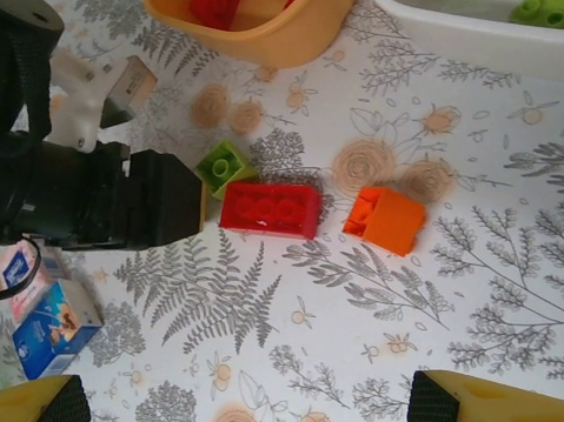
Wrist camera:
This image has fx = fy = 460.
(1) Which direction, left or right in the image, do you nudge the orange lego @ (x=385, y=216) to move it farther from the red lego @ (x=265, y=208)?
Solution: right
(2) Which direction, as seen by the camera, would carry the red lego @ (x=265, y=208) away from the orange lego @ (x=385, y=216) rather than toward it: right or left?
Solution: left
